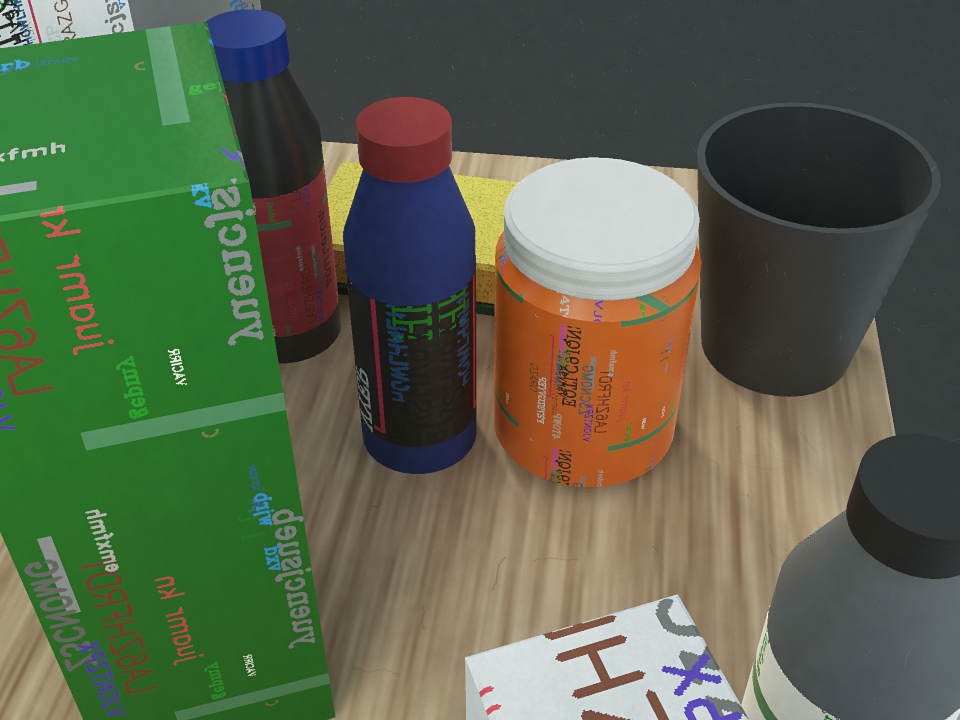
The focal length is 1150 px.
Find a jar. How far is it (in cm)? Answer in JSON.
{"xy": [593, 319], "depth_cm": 37.2}
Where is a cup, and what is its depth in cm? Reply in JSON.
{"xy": [794, 275], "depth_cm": 41.7}
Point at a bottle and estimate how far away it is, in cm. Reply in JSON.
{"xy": [412, 289], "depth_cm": 37.8}
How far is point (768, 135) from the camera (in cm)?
46.7
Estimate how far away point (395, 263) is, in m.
0.372
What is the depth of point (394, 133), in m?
0.355
